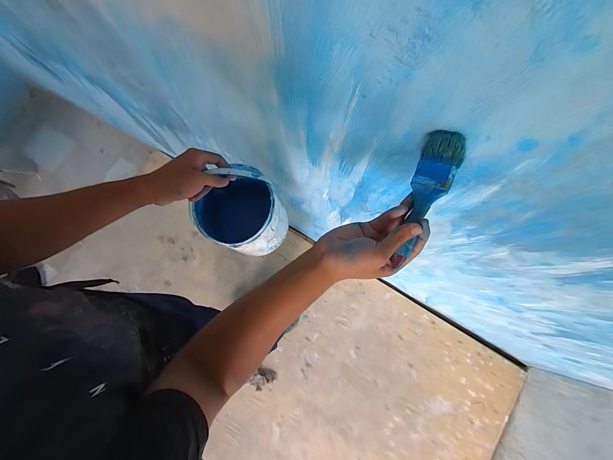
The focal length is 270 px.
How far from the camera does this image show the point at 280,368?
1.237 m

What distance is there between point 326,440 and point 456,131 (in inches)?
54.03

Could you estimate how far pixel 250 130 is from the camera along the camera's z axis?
25.01 inches

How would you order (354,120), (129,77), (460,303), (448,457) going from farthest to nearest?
(448,457) > (460,303) > (129,77) > (354,120)

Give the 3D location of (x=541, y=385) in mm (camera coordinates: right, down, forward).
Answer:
(964, 637, 1106)

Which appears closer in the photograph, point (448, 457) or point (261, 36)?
point (261, 36)

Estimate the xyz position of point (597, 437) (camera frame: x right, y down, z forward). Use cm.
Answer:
(91.6, 65.2, 84.9)

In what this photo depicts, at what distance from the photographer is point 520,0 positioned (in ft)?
0.647

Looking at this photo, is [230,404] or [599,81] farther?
[230,404]

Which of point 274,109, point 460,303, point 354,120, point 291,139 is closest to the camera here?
point 354,120

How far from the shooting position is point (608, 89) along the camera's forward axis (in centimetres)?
21.5

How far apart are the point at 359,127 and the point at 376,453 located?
1.326m

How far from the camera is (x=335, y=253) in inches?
13.40

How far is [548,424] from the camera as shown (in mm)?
1014

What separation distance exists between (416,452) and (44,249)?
149.8 centimetres

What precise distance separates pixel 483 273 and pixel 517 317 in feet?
0.970

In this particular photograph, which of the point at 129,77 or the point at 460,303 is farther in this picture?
the point at 460,303

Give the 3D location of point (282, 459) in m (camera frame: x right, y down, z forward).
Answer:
(-0.102, 0.985, 1.160)

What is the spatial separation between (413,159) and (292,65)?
0.222 metres

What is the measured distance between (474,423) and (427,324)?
434mm

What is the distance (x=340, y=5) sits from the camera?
270 millimetres

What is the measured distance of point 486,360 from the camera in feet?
3.963

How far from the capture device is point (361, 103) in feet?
1.216
